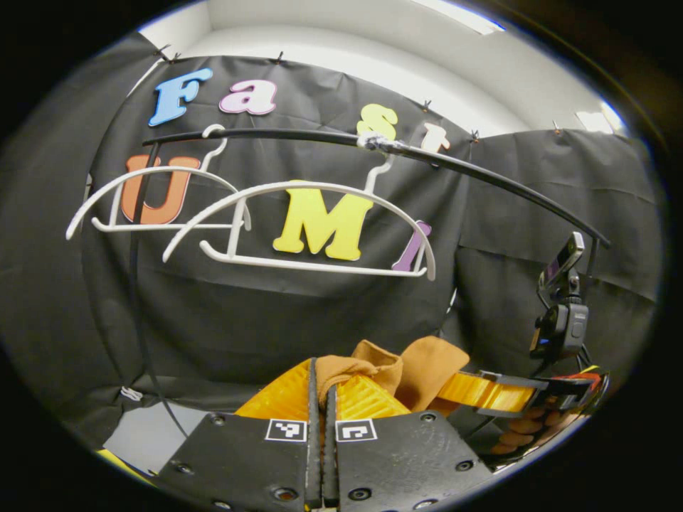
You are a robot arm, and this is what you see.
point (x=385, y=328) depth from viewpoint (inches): 35.9
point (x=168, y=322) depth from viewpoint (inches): 24.3
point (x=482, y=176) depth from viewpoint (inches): 8.0
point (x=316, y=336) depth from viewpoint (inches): 32.3
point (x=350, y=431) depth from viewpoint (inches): 2.3
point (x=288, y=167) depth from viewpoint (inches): 26.4
